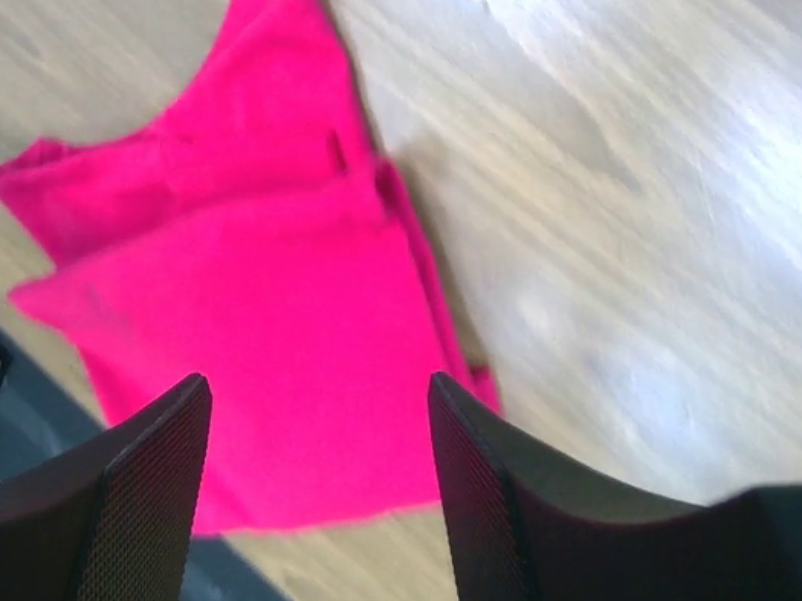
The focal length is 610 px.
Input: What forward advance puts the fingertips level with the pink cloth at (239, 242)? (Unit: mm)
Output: 119 mm
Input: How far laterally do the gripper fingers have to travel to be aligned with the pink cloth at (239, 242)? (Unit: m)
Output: left: 0.040 m
